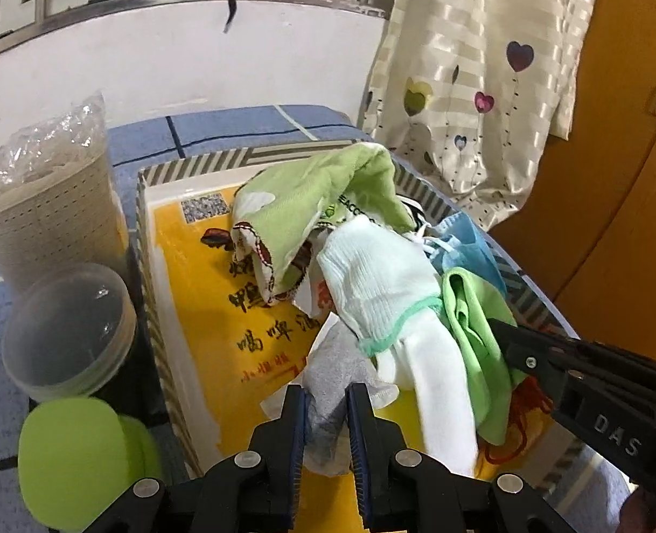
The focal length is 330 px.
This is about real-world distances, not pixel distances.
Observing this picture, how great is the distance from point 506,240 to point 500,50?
0.585 meters

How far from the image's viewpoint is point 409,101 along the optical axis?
56.4 centimetres

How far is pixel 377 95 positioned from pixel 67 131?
0.631 metres

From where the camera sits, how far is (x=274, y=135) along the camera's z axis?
1.314 ft

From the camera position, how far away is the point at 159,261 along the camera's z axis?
212mm

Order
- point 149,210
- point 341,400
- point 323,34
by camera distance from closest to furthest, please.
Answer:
point 341,400 → point 149,210 → point 323,34

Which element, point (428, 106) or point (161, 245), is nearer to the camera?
point (161, 245)

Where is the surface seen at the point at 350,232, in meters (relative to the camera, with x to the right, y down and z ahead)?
(0.010, -0.015, 0.147)

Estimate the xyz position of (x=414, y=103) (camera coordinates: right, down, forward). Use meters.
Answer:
(0.161, -0.310, 0.557)

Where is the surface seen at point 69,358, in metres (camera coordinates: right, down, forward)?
(-0.101, 0.032, 0.097)

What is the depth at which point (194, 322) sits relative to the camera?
18.1 cm

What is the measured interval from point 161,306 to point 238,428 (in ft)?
0.299

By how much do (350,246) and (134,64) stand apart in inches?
20.15

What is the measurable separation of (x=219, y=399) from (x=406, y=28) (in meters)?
0.670

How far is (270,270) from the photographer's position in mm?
152

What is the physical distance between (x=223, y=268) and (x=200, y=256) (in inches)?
0.86

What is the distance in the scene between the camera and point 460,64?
1.717ft

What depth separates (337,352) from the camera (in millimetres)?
121

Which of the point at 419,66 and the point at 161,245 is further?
the point at 419,66

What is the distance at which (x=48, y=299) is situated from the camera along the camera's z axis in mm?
110

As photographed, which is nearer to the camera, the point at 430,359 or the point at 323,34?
the point at 430,359

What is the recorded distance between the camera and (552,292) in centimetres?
80.3

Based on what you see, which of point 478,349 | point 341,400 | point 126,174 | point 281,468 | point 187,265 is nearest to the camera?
point 281,468
